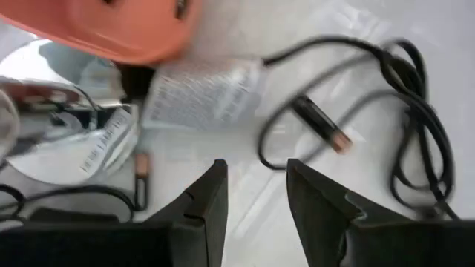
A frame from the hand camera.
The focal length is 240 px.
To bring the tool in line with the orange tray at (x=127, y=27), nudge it left.
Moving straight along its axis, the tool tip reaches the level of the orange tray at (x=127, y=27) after 8.7cm.
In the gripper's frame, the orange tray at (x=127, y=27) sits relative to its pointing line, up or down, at 6.6cm up.
